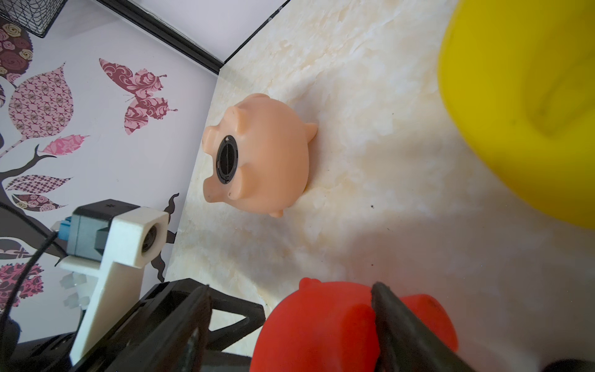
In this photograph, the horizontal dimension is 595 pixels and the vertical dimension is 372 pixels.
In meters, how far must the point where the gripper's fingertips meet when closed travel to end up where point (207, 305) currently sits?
0.038

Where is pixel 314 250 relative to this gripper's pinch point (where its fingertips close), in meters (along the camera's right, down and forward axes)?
(0.025, 0.018, 0.121)

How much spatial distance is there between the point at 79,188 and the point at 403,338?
679 millimetres

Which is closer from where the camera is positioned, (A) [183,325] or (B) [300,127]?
(A) [183,325]

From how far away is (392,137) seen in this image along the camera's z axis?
0.183 m

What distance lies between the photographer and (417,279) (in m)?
0.145

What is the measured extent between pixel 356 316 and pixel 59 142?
67.4cm

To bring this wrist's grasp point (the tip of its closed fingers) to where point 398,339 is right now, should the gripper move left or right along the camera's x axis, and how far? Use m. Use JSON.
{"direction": "right", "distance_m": 0.038}

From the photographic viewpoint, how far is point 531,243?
111 millimetres

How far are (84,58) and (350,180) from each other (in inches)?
26.43

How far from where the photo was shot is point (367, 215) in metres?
0.182

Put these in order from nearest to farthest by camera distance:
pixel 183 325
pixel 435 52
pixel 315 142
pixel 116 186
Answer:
pixel 183 325 → pixel 435 52 → pixel 315 142 → pixel 116 186

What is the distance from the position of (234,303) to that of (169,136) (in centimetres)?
57.4

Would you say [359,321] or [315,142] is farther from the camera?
[315,142]

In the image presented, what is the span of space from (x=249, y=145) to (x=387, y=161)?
12.1 cm

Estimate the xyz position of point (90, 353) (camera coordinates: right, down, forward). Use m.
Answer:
(-0.123, 0.100, 0.128)

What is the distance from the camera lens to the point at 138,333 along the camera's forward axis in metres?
0.142

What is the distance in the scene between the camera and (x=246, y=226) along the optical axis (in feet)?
1.065

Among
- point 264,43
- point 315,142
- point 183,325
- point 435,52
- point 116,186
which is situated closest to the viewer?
point 183,325

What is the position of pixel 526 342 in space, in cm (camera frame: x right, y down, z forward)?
(11.9, 7.7, 10.5)

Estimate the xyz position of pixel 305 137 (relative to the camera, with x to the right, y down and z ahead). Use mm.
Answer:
(16, -41, 219)

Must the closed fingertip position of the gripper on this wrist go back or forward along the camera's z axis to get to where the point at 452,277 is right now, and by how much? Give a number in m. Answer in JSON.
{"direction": "forward", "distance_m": 0.036}

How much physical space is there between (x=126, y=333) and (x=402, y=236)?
20.3 centimetres

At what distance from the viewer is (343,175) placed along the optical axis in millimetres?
212

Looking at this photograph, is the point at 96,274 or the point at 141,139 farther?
the point at 141,139

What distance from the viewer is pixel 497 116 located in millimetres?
71

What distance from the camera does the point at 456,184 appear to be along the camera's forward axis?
0.141m
